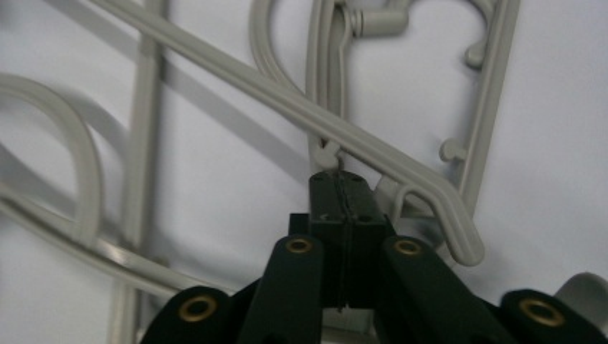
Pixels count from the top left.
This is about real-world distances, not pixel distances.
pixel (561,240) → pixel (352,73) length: 4.7 inches
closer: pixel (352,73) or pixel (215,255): Pixel (215,255)
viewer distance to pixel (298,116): 4.1 inches
